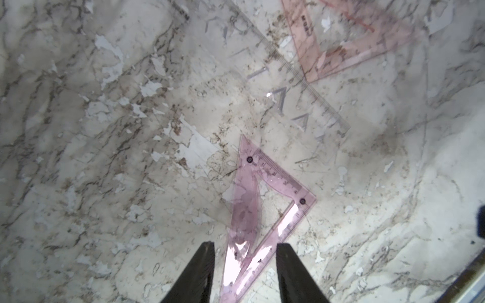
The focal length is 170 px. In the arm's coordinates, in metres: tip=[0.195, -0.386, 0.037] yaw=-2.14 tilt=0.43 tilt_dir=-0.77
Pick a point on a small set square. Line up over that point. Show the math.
Small set square: at (244, 210)
Spot straight below the gripper: (241, 229)
Offset right in the picture ≈ 0.001 m
Offset up in the picture ≈ 0.013 m
Picture right, in the arm's axes = (cos(yaw), sin(yaw)) = (cos(-2.14), sin(-2.14)) = (-0.539, -0.842)
Picture up, in the arm's axes = (-sin(yaw), cos(yaw)) = (0.842, -0.539)
Move = offset right × picture right + offset up × picture up = 0.001 × (-0.539, -0.842) + 0.013 × (0.842, -0.539) = (0.010, -0.008) m
Target = tip + move = (0.195, -0.386) + (0.010, -0.008) = (0.205, -0.394) m
Length of the move = √(0.010² + (-0.008)²) = 0.013 m
Lined up before the move (within 0.02 m)? 0.013 < 0.02, so yes
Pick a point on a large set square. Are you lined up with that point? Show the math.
Large set square: at (310, 39)
Spot straight below the gripper: (241, 229)
Offset right in the picture ≈ 0.044 m
Offset up in the picture ≈ 0.120 m
Picture right, in the arm's axes = (cos(yaw), sin(yaw)) = (cos(-2.14), sin(-2.14)) = (-0.539, -0.842)
Picture up, in the arm's axes = (-sin(yaw), cos(yaw)) = (0.842, -0.539)
Move = offset right × picture right + offset up × picture up = 0.044 × (-0.539, -0.842) + 0.120 × (0.842, -0.539) = (0.077, -0.102) m
Target = tip + move = (0.195, -0.386) + (0.077, -0.102) = (0.272, -0.488) m
Length of the move = √(0.077² + (-0.102)²) = 0.128 m
Lined up (within 0.02 m)? 0.128 ≥ 0.02, so no
